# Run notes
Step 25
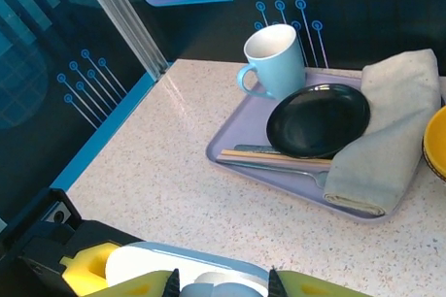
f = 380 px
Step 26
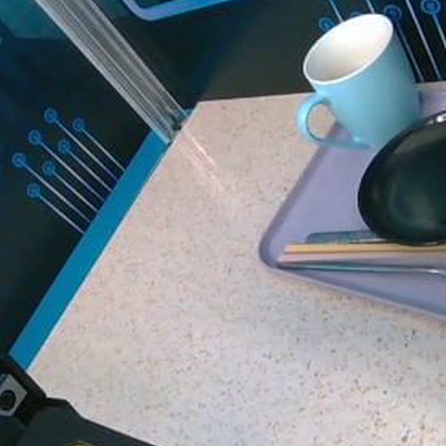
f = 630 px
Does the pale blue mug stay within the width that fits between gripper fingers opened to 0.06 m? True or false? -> false
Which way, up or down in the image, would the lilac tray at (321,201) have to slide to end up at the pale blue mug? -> up
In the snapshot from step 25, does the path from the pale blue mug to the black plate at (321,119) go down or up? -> down
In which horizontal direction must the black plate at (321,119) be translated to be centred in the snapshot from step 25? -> left
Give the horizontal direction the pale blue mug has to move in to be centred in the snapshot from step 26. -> left
